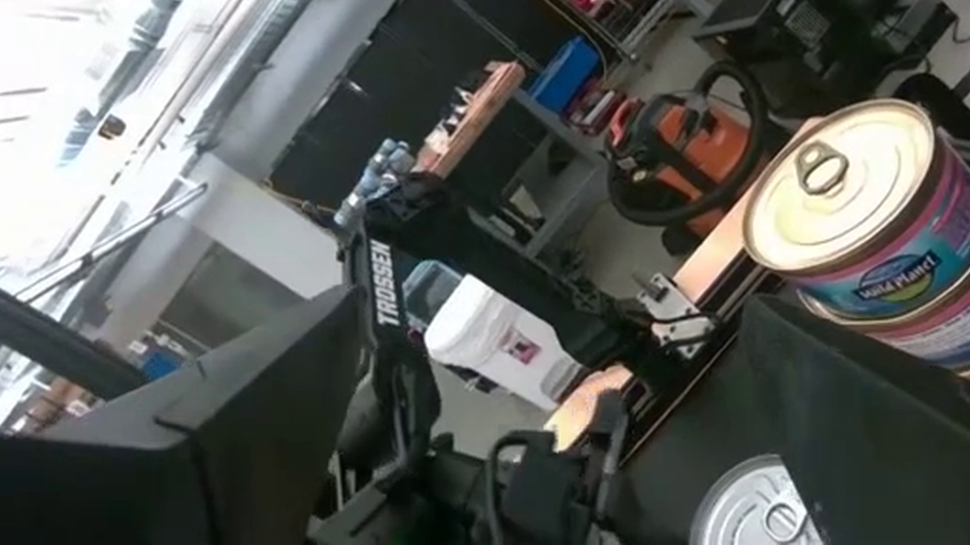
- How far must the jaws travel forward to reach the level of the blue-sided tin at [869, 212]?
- Around 0.117 m
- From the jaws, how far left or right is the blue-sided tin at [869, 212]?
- Right by 0.127 m
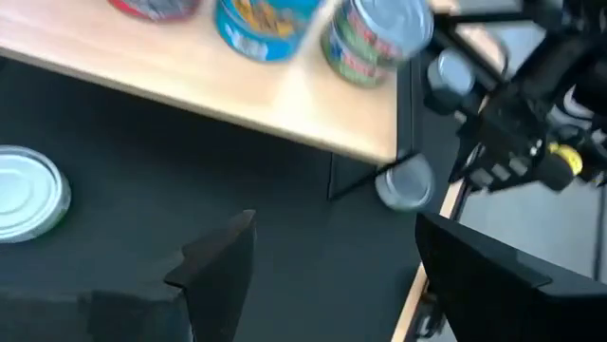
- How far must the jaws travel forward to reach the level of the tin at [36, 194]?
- Around 0.160 m
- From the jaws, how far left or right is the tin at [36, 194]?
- Left by 0.259 m
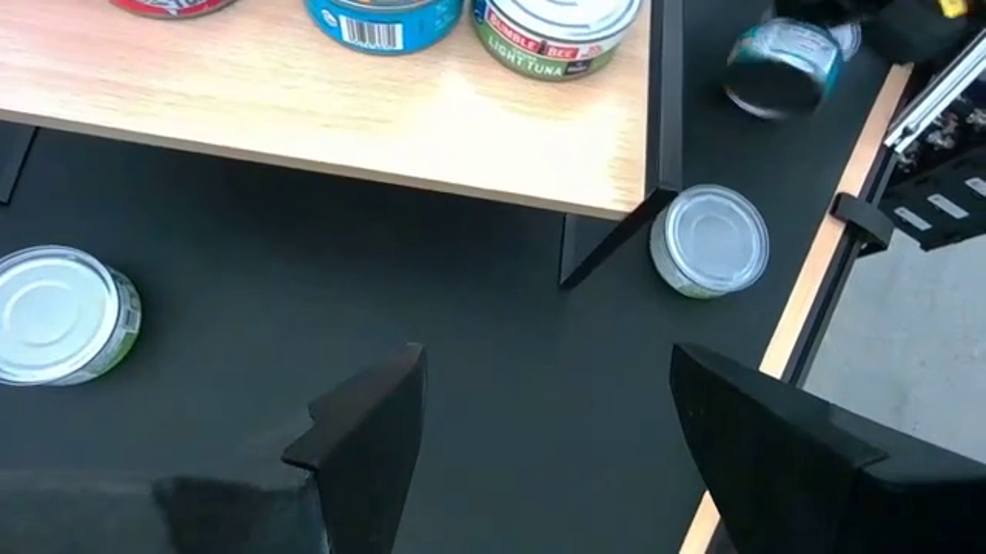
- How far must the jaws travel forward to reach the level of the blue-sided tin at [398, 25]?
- Around 0.160 m
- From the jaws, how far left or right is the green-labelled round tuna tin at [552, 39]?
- Right by 0.015 m
